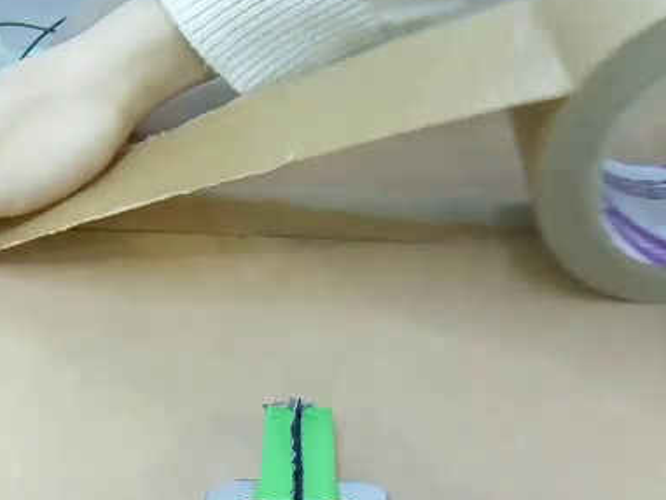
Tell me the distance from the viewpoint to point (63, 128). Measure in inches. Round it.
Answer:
8 inches
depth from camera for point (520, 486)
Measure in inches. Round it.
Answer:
6 inches
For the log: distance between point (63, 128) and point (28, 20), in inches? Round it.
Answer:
99 inches
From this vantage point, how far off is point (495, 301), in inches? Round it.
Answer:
8 inches
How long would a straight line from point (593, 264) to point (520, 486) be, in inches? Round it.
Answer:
3 inches
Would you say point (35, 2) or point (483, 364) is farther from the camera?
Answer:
point (35, 2)
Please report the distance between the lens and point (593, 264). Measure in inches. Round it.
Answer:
7 inches
